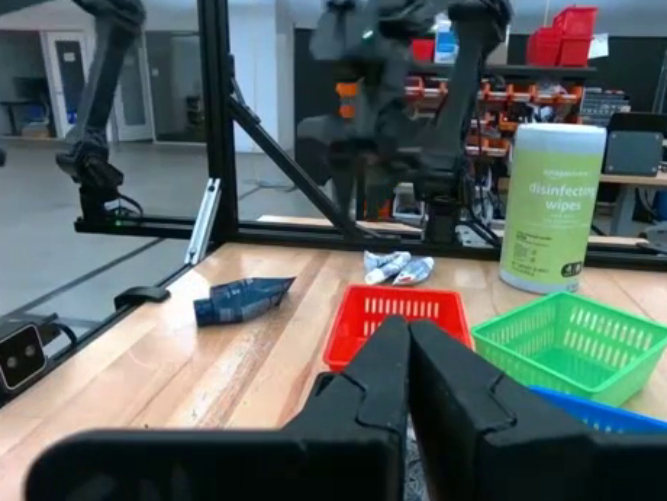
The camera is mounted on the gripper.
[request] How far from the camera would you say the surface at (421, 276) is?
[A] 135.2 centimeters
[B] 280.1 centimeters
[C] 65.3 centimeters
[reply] [C]
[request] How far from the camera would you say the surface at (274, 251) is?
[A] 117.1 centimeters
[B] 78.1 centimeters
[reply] [B]
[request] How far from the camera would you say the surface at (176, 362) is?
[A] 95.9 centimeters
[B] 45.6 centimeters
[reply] [B]
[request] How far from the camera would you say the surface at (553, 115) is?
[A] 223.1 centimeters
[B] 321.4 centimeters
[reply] [A]
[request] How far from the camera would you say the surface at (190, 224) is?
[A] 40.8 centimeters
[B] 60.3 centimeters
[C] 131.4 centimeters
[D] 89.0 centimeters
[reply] [D]
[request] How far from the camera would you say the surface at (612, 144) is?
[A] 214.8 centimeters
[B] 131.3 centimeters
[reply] [A]
